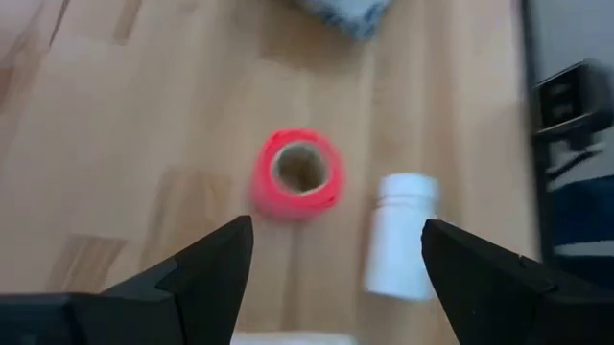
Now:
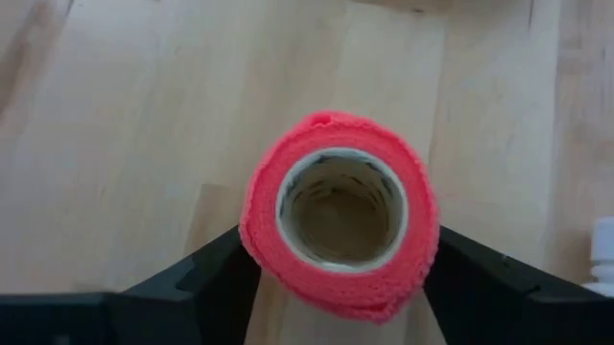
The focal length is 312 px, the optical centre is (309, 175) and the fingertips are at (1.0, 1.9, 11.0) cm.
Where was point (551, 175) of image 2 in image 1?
[364, 158]
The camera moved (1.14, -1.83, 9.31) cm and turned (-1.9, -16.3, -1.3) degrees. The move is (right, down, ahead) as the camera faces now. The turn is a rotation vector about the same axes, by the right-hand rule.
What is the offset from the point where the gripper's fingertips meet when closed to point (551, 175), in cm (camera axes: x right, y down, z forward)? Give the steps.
Match in image 1: (364, 158)
Lens distortion: small
Without the rotation = (364, 158) rotated by (1.9, 16.3, 1.3) degrees = (464, 148)
Shift in x = 464 − 551 = -87 px
Pixels from centre = 464 − 309 = 155 px
Depth = (focal length × move right − pixels from centre × move ahead) / shift = (312 × 1.14 − 155 × 9.31) / (-87) = (355.68 − 1443.05) / (-87) = -1087.37 / (-87) = 12.5 cm
Right of the camera = (x − centre x) × depth / focal length = (551 − 309) × 12.5 / 312 = 9.7 cm
Down from the camera = (y − centre y) × depth / focal length = (175 − 175) × 12.5 / 312 = 0.0 cm
Offset = (right, down, depth) − fingertips = (9.7, 0.0, 12.5) − (1.0, 1.9, 11.0) = (8.7, -1.9, 1.5) cm
If I closed now, would that point be between the fingertips? no
